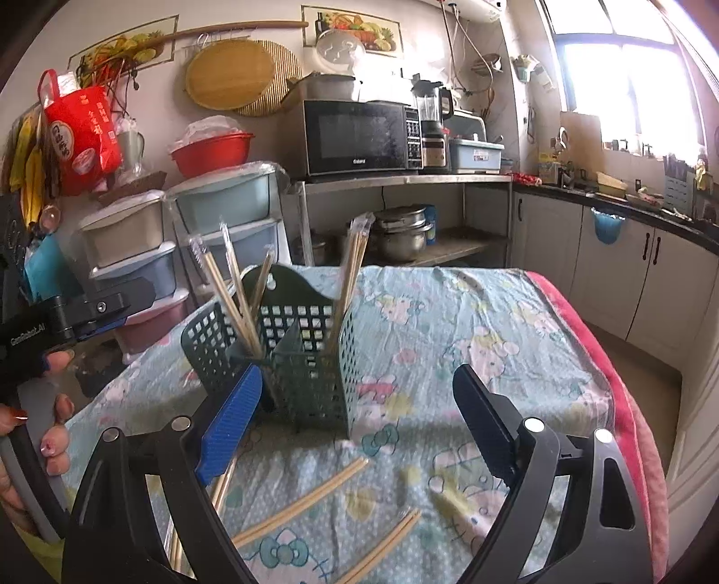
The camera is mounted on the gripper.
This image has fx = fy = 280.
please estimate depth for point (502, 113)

51.5 inches

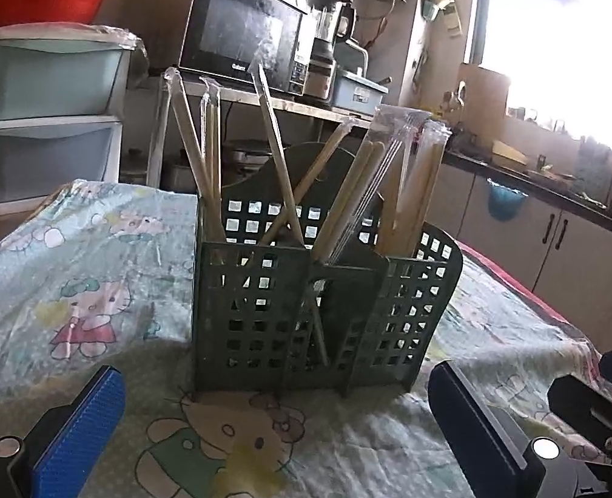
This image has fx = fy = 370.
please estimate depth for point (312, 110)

43.2 inches

